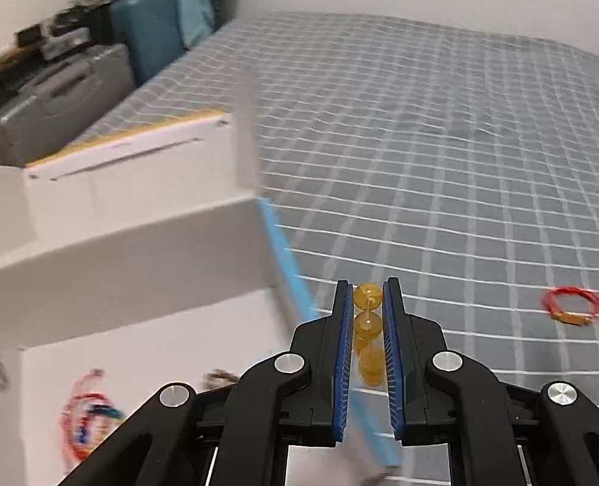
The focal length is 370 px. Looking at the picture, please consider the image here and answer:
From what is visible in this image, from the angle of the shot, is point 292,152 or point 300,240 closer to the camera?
point 300,240

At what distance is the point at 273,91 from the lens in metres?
0.765

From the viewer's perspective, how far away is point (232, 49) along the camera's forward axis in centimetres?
95.3

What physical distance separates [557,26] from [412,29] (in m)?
0.493

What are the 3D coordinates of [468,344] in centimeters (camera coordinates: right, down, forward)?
(15.4, 10.0, 31.2)

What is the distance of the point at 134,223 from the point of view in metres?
0.286

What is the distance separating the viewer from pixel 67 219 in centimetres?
46.9

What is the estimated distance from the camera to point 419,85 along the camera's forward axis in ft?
2.488

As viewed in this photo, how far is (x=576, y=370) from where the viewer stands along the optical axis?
267 millimetres

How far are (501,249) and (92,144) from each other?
1.869 ft

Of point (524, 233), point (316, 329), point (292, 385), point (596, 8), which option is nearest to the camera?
point (292, 385)

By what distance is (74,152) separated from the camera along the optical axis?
0.458 m

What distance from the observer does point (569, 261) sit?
364 millimetres

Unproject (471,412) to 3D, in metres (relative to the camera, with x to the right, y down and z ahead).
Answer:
(0.030, 0.033, 0.059)

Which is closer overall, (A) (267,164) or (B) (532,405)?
(B) (532,405)

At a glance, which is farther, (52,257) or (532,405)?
(52,257)

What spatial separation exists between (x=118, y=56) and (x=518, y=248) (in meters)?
1.001

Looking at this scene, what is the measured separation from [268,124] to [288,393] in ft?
2.098

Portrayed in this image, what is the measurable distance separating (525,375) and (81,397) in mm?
423

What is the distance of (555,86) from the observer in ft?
2.361

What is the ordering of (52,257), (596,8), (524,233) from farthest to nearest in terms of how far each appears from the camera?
(596,8) > (524,233) > (52,257)

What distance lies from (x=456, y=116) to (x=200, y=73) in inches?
25.26

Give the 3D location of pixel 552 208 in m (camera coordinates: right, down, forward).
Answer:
(0.359, -0.043, 0.439)
